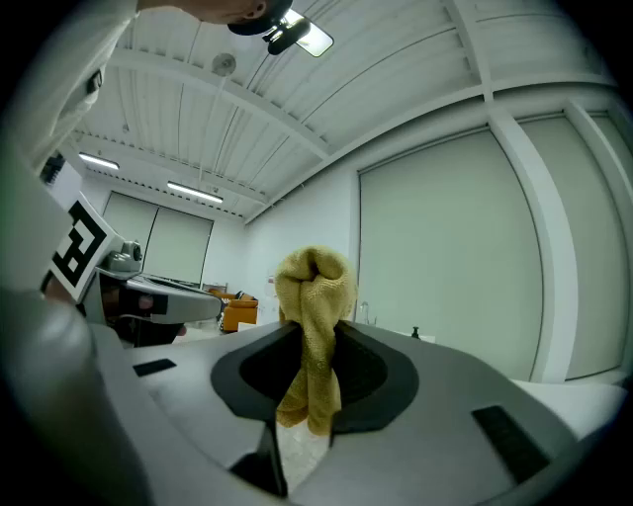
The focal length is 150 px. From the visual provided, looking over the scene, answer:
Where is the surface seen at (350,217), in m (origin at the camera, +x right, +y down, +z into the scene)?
(0.347, -0.360, 1.555)

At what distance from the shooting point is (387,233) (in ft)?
4.508

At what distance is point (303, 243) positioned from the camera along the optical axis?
2.112m

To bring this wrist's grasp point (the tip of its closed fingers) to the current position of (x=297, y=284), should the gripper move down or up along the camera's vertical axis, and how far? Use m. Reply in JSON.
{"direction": "up", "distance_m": 0.030}

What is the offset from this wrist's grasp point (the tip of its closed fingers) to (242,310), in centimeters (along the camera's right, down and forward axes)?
(-133.0, 100.1, 229.3)

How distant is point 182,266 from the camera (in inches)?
139.05

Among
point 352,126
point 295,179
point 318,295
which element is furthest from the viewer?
point 295,179

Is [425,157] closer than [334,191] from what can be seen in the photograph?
Yes

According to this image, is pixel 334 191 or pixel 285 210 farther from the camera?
pixel 285 210

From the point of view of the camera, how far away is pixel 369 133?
1.334 m

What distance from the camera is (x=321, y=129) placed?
154.2 cm

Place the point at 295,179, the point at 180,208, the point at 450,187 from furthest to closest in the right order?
the point at 180,208 > the point at 295,179 > the point at 450,187

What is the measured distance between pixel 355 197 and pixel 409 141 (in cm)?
85.0

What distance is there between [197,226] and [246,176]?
9.213 ft

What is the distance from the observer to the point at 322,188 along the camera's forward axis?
6.676 ft

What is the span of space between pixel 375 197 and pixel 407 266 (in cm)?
83.3

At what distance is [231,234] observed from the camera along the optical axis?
4415mm

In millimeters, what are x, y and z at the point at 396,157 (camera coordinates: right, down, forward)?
(869, -1050, 1399)

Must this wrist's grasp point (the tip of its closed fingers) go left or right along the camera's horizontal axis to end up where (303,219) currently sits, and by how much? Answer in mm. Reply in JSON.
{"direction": "left", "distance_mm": 220}

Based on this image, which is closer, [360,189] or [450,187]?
[450,187]

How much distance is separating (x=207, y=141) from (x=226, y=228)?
10.118 feet

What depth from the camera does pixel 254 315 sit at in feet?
8.111

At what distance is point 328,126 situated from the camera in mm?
1478

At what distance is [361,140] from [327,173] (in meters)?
0.687

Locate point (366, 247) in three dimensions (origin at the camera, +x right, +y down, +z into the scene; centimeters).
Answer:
(50.4, -4.3, 152.0)

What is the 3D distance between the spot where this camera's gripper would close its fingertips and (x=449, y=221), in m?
1.402

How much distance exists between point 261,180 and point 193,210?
9.401 feet
